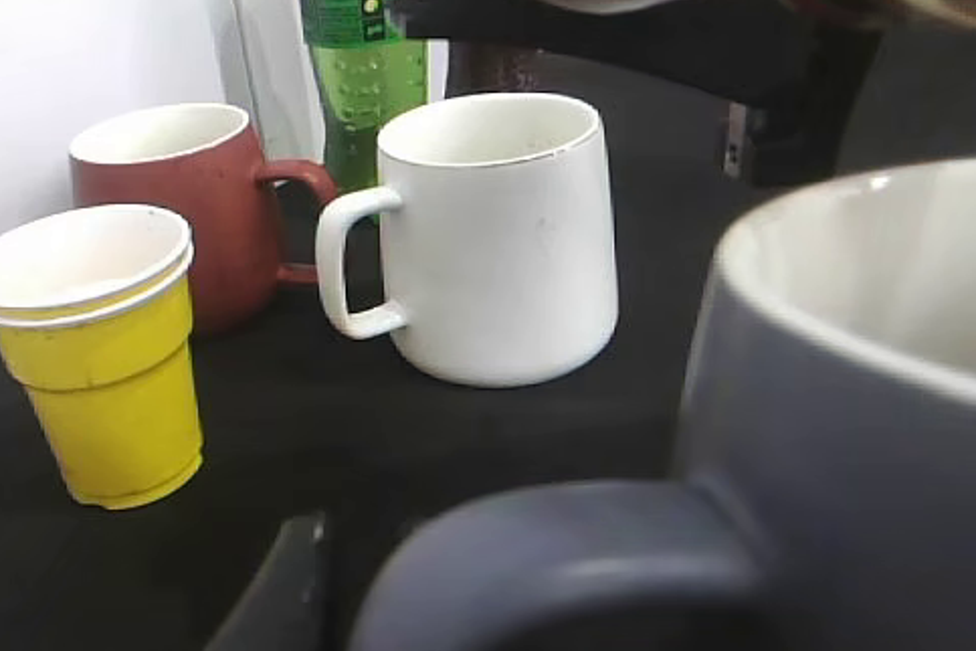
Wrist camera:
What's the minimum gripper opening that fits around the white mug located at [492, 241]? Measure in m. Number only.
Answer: 0.109
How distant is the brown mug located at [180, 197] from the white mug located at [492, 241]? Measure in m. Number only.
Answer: 0.132
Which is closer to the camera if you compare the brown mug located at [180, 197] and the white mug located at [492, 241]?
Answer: white mug
